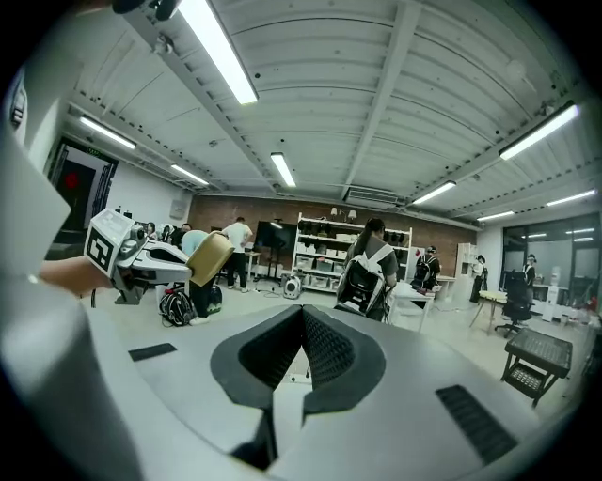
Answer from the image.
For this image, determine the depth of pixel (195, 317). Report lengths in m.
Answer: approximately 1.56 meters
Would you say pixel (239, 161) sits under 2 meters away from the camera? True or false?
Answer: false
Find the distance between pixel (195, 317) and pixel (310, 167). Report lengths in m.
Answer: approximately 3.63 meters
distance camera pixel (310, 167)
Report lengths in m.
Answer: approximately 3.19 meters
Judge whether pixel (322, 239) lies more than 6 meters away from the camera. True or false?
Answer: false
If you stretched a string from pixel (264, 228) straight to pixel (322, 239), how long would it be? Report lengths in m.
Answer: approximately 1.83 meters
